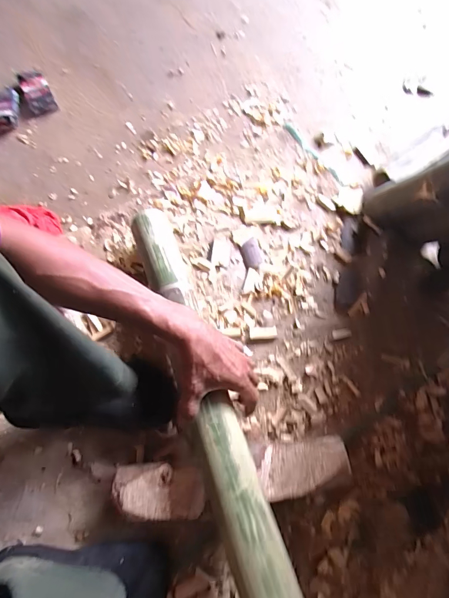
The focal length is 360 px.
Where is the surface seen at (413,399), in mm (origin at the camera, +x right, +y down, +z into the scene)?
(303, 161, 582)

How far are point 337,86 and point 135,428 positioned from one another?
2.721 ft

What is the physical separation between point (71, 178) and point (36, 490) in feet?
1.884

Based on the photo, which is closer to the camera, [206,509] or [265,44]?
[206,509]

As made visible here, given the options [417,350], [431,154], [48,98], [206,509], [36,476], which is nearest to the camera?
[206,509]

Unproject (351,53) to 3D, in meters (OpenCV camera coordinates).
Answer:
(0.307, -0.596, 0.879)

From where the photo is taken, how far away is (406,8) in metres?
0.881

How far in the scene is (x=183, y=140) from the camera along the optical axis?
786mm

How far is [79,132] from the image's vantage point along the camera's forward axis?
0.782 meters

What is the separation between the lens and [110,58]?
84.6 cm

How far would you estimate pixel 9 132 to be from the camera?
77.9 centimetres

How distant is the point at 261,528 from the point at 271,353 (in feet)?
0.856

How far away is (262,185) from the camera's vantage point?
29.07 inches

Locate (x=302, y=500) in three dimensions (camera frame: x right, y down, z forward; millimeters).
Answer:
(116, 298, 536)

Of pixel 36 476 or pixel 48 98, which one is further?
pixel 48 98

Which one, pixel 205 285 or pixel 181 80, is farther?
pixel 181 80

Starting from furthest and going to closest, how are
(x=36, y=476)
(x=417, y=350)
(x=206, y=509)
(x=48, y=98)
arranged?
(x=48, y=98)
(x=417, y=350)
(x=36, y=476)
(x=206, y=509)

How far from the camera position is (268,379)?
600 millimetres

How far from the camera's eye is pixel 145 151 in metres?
0.776

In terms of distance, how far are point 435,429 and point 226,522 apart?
355 millimetres

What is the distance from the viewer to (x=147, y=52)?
0.861 metres

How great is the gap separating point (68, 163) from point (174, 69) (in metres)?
0.341

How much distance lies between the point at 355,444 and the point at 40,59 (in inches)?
42.73
